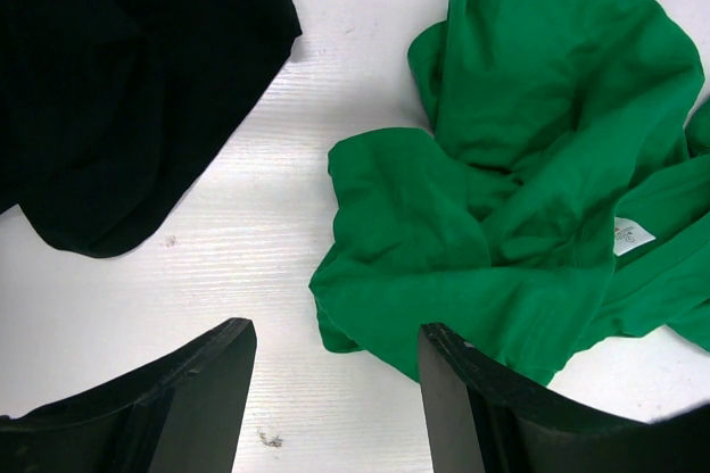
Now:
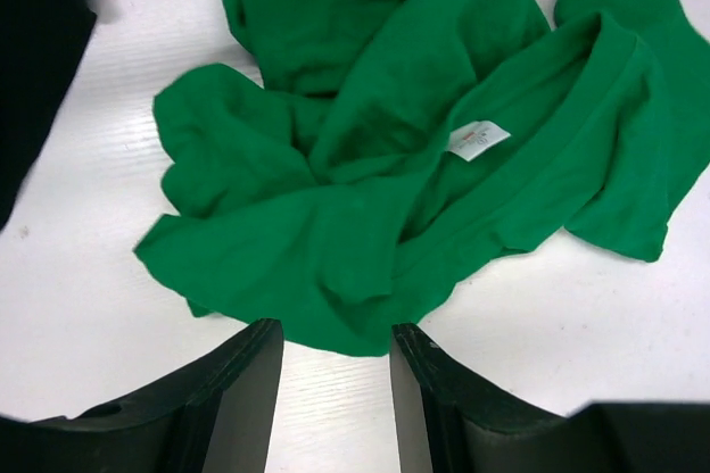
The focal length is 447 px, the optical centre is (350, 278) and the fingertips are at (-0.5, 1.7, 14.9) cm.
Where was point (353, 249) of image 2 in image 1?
[544, 328]
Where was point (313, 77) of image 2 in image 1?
[483, 151]
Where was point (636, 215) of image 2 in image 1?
out of view
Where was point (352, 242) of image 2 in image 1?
[544, 322]
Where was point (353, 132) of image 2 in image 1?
[532, 214]
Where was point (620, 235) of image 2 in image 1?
out of view
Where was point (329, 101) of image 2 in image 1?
[501, 177]
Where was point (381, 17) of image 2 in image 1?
[553, 113]
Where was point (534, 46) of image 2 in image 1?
[682, 164]
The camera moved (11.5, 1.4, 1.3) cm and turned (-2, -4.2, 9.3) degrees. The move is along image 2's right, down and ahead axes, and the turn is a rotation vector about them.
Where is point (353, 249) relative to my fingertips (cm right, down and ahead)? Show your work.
In image 1: (544, 328)
Lens distortion: small
Corrected for the turn = (544, 328) rotated by (2, 4.2, -9.3) degrees = (588, 278)
Shift in x = 588 - 353 = 235 px
Pixels from centre = 588 - 350 = 238 px
Depth = (focal length · move right - pixels from centre · move ahead) / shift = (447 · 11.5 - 238 · 1.3) / 235 = (5140.5 - 309.4) / 235 = 4831.1 / 235 = 20.6 cm
Right of the camera = (x - centre x) · depth / focal length = (353 - 350) · 20.6 / 447 = 0.1 cm
Down from the camera = (y - centre y) · depth / focal length = (249 - 278) · 20.6 / 447 = -1.3 cm
Offset = (right, down, depth) - fingertips = (0.1, -1.3, 20.6) - (-0.5, 1.7, 14.9) = (0.6, -3.0, 5.7) cm
Between the fingers? no
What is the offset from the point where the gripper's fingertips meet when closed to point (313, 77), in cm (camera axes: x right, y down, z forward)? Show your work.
In image 1: (483, 151)
Lens distortion: small
Corrected for the turn = (483, 151) rotated by (2, 4.2, -9.3) degrees = (497, 107)
Shift in x = 497 - 313 = 184 px
Pixels from centre = 497 - 350 = 147 px
Depth = (focal length · move right - pixels from centre · move ahead) / shift = (447 · 11.5 - 147 · 1.3) / 184 = (5140.5 - 191.1) / 184 = 4949.4 / 184 = 26.9 cm
Right of the camera = (x - centre x) · depth / focal length = (313 - 350) · 26.9 / 447 = -2.2 cm
Down from the camera = (y - centre y) · depth / focal length = (77 - 278) · 26.9 / 447 = -12.1 cm
Offset = (right, down, depth) - fingertips = (-2.2, -12.1, 26.9) - (-0.5, 1.7, 14.9) = (-1.7, -13.8, 12.0) cm
Between the fingers? no
